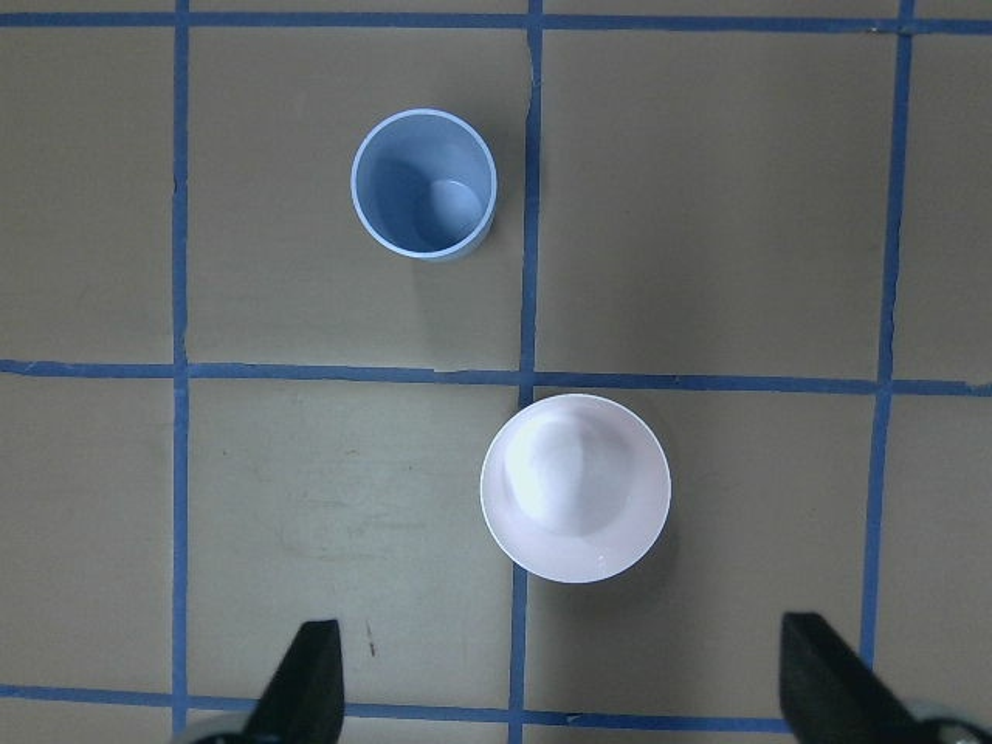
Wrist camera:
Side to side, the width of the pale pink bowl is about 12.1 cm.
